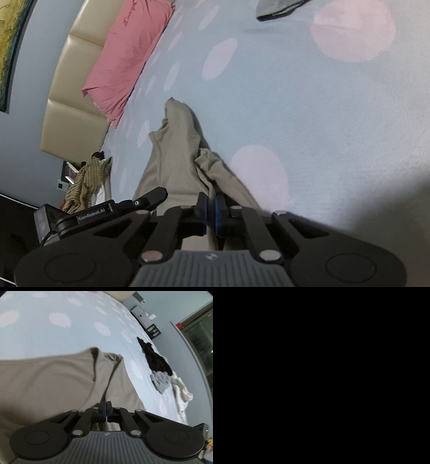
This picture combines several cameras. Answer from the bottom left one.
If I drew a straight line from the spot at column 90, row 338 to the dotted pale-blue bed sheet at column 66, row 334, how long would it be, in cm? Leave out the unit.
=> 6.6
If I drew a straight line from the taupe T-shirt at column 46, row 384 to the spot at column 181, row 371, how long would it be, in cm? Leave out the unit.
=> 163.2
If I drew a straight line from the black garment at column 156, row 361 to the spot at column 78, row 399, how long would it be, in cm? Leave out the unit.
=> 39.8
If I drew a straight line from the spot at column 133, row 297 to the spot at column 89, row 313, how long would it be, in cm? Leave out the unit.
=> 134.2
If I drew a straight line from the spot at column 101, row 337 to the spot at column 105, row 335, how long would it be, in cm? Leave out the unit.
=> 2.7
